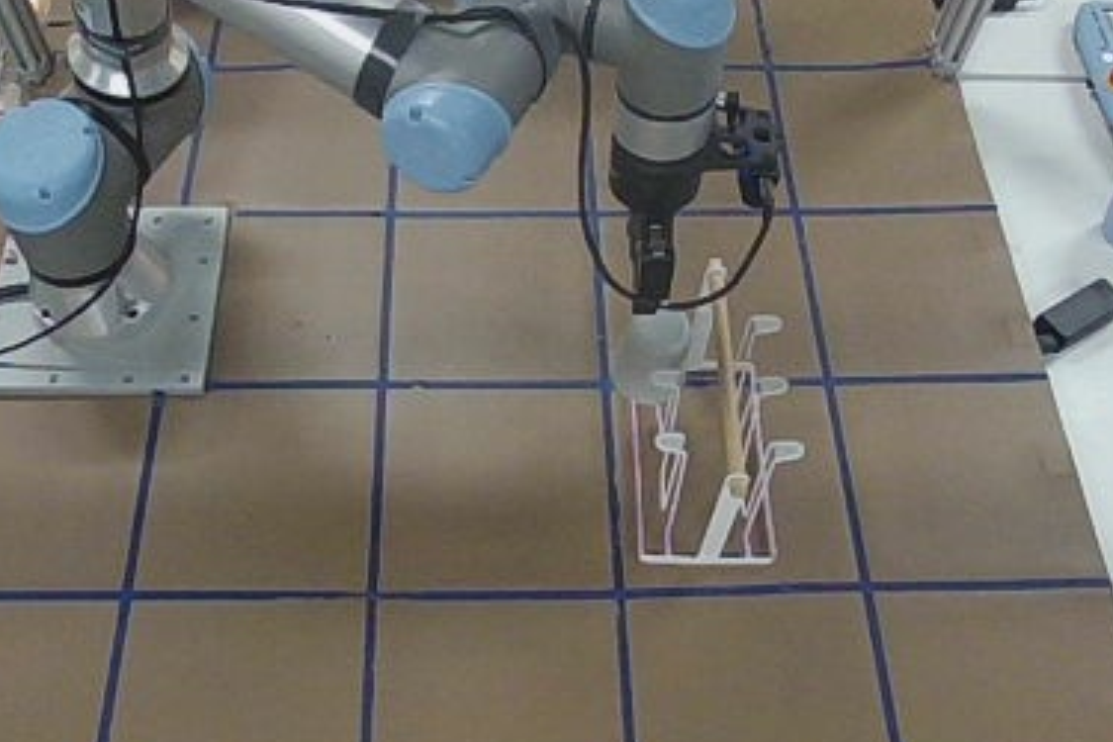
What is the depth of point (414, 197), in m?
1.31
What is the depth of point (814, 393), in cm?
116.9
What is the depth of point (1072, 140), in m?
1.45
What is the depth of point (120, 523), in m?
1.10
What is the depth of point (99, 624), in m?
1.05
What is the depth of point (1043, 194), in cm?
140.1
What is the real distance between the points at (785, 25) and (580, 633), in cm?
89.5
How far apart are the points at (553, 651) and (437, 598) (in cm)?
12.3
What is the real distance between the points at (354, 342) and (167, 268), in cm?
22.2
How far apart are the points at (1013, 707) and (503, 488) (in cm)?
51.8
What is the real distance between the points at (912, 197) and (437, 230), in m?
0.57
